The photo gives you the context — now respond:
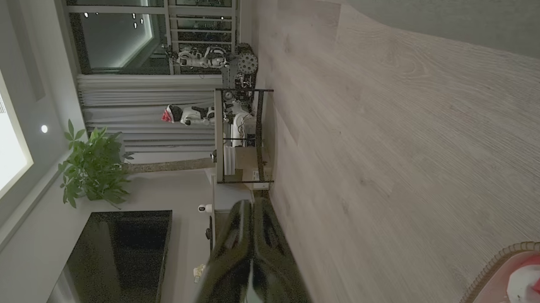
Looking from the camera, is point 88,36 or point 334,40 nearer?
point 334,40

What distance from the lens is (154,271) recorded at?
94.92 inches

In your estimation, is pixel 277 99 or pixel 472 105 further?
pixel 277 99

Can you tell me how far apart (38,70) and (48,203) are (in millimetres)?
1611

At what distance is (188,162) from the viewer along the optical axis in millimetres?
3234

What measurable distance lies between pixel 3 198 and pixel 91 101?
153.3 centimetres

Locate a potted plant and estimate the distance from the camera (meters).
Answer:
[94, 171], 3.638 meters

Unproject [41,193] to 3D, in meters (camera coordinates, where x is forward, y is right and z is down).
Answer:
(3.268, -2.503, 0.465)

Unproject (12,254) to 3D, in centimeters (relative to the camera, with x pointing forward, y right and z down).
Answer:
(260.2, -228.0, 92.0)

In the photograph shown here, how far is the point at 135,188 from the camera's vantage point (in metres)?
3.39

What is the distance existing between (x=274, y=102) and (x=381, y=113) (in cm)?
159.7

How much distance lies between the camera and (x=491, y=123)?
58.9 centimetres

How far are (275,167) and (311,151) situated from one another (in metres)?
0.97

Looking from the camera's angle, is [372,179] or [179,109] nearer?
[372,179]

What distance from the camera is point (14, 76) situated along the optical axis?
3.17 m

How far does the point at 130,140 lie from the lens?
4.11 m

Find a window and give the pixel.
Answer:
(118, 28)

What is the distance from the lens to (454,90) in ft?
2.21

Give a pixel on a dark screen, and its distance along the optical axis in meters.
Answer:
(106, 275), 2.402 meters

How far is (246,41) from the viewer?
12.486ft
